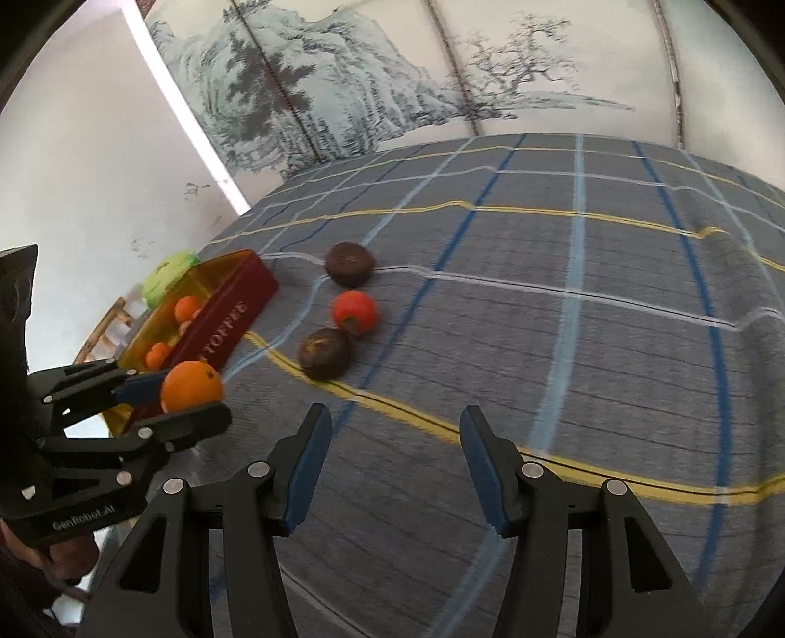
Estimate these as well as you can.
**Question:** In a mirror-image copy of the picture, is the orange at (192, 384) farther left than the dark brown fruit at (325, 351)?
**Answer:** No.

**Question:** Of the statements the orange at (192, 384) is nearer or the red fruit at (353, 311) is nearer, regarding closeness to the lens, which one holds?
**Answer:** The orange is nearer.

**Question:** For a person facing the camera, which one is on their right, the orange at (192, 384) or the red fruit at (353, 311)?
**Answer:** The orange.

